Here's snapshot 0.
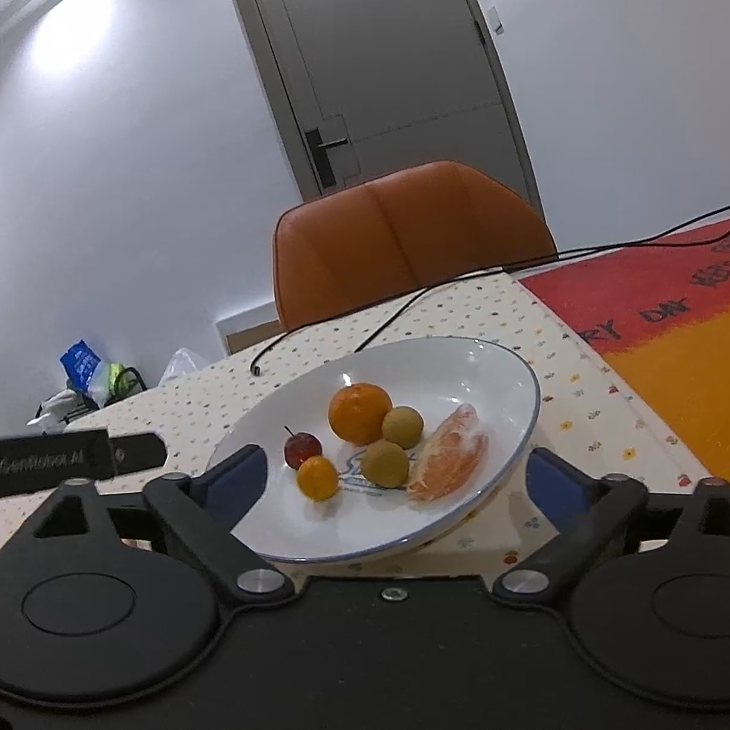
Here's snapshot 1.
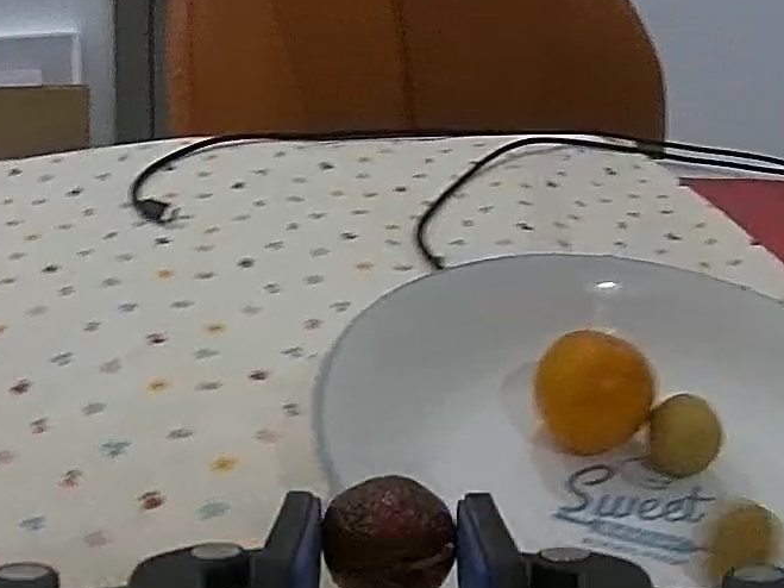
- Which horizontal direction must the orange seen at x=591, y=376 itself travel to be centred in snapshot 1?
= left
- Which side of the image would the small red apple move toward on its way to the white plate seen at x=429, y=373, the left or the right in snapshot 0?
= right
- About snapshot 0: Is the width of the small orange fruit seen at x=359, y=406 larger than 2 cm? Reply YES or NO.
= YES.
